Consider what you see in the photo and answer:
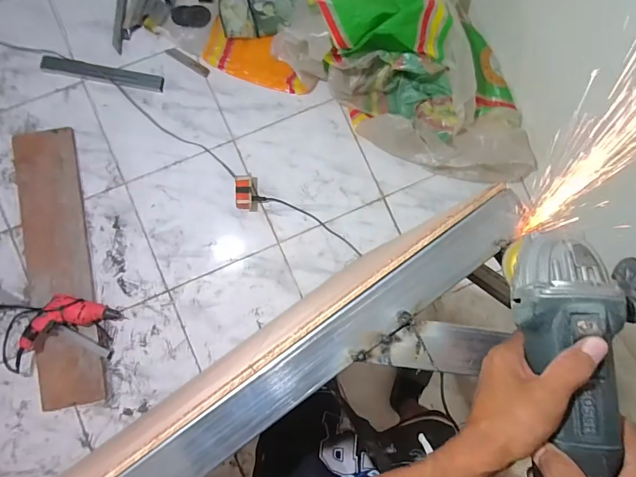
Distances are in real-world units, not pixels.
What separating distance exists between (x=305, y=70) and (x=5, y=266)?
1.145 m

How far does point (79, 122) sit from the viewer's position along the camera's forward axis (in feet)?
4.088

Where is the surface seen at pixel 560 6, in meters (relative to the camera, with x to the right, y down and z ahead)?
(0.628, -0.601, 0.996)

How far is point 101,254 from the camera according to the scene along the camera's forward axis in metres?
1.190

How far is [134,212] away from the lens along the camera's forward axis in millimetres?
1227

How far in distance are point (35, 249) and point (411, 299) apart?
125.2cm

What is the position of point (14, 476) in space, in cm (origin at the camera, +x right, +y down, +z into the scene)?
(-89.2, 70.0, 106.0)

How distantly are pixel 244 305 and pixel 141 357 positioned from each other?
14.08 inches

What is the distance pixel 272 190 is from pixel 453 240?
93.6cm

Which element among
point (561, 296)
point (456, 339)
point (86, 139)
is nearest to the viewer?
point (561, 296)

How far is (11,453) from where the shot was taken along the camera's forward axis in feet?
3.446

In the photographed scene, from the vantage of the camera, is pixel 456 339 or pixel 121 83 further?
pixel 121 83

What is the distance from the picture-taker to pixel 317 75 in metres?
1.214

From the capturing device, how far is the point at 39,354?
110.1 cm

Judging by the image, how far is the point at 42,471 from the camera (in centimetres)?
105.3

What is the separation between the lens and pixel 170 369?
1151mm

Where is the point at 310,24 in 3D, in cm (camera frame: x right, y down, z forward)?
(-2.1, -58.0, 103.0)

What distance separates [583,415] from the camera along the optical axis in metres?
0.283

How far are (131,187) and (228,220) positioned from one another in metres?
0.345

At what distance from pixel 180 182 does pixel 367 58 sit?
2.321 ft

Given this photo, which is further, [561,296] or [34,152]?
[34,152]

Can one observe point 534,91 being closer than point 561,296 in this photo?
No

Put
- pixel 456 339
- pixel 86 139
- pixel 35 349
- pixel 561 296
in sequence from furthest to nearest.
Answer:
pixel 86 139
pixel 35 349
pixel 456 339
pixel 561 296
